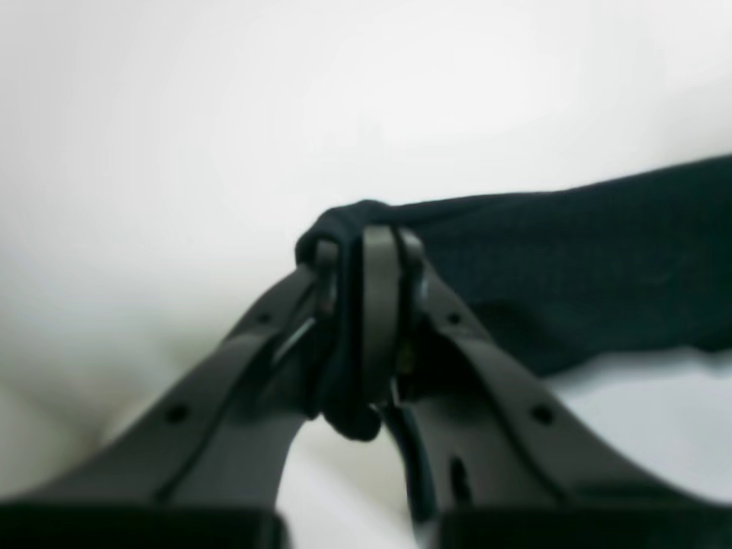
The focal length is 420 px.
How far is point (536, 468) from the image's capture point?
54 mm

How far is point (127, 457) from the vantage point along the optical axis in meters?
0.055

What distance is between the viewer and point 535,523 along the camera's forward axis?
0.039 meters

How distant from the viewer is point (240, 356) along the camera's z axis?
7.5 centimetres

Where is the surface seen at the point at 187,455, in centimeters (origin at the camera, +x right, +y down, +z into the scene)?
(-2.4, 2.4, 5.5)

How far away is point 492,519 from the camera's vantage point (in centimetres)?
4.0

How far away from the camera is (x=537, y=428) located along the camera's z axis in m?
0.060

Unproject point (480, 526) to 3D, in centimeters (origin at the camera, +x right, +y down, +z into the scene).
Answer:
(1.1, 2.4, 3.9)

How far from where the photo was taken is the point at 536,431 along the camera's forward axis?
60mm

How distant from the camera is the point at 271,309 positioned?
92mm

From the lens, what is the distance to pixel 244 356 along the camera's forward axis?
0.245ft
